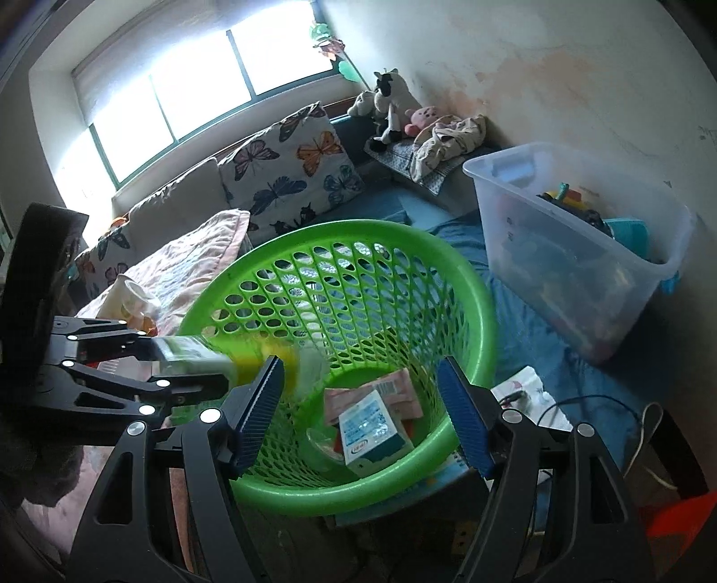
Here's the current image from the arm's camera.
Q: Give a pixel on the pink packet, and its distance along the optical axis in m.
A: (x=385, y=385), 0.374 m
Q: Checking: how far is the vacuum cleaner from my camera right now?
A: I can't spot any vacuum cleaner.
